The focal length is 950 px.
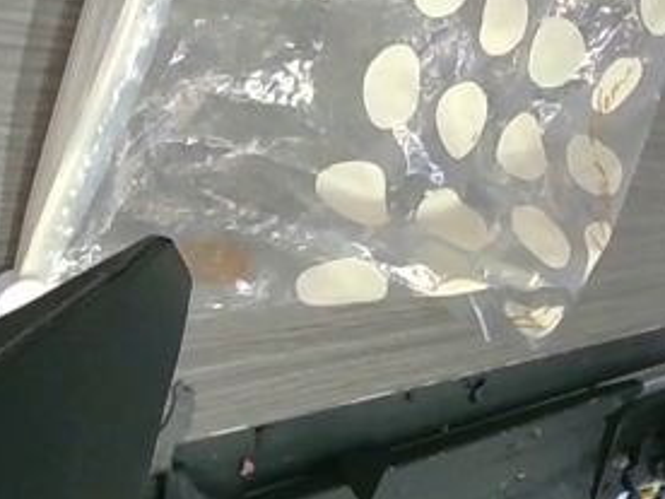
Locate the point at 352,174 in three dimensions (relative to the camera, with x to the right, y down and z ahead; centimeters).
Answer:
(0.7, -2.5, 31.9)

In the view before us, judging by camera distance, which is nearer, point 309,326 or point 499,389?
point 309,326

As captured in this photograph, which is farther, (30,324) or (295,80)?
(295,80)

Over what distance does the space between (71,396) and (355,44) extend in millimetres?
208

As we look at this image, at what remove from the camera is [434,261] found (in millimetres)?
336

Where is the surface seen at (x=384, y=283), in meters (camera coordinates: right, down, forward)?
(0.018, 0.011, 0.327)

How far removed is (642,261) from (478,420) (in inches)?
5.73

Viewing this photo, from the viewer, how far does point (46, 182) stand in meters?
0.272

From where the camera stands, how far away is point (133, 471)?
0.437 feet

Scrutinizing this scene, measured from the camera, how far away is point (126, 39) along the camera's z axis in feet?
0.861

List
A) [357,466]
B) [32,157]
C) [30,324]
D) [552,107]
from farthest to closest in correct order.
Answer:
[357,466] → [552,107] → [32,157] → [30,324]

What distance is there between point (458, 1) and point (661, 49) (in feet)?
0.424

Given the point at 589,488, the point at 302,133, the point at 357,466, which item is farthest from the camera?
the point at 589,488

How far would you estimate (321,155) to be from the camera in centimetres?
31.1

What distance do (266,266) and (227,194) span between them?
0.028 metres

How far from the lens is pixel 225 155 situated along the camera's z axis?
0.300 m

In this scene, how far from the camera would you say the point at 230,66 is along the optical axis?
287 mm

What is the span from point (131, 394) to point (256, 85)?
0.175 meters

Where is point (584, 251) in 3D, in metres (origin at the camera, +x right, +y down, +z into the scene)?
(0.103, 0.001, 0.381)

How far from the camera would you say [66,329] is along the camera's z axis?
112mm

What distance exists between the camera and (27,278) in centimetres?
28.3

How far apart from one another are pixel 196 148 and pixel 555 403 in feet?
1.143

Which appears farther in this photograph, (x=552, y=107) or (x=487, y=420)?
(x=487, y=420)
